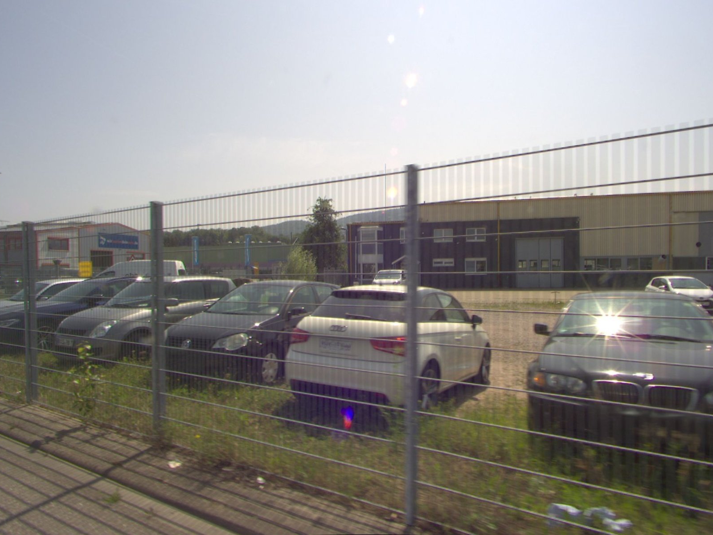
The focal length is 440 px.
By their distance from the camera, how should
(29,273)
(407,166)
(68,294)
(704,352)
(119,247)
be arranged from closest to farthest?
(407,166) → (704,352) → (68,294) → (29,273) → (119,247)

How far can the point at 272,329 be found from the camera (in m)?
3.22

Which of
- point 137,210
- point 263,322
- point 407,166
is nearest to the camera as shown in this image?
point 407,166

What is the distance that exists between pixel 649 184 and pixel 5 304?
6816mm

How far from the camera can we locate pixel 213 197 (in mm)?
3551

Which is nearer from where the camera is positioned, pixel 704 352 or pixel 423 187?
pixel 423 187

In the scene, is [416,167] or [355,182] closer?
[416,167]

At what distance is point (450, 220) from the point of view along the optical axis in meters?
43.4

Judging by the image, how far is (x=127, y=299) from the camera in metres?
4.16

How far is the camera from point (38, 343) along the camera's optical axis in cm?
522

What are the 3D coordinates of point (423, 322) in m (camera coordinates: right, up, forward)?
(0.40, -0.32, 2.63)

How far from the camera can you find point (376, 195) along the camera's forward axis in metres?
2.72

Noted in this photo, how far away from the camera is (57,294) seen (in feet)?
16.2

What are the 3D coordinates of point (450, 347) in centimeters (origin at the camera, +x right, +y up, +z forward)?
(110, -90, 506)

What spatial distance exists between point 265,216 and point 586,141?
212cm

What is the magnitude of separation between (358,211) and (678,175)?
165 centimetres

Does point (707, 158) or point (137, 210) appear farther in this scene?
point (137, 210)

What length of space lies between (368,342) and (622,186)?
285 cm

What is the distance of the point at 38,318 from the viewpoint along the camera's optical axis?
513 centimetres

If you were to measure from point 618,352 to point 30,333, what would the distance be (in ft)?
20.4

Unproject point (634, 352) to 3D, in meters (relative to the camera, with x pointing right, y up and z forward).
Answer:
(2.28, -0.68, 3.53)

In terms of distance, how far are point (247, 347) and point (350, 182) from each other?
3449mm

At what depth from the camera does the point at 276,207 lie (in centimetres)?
319
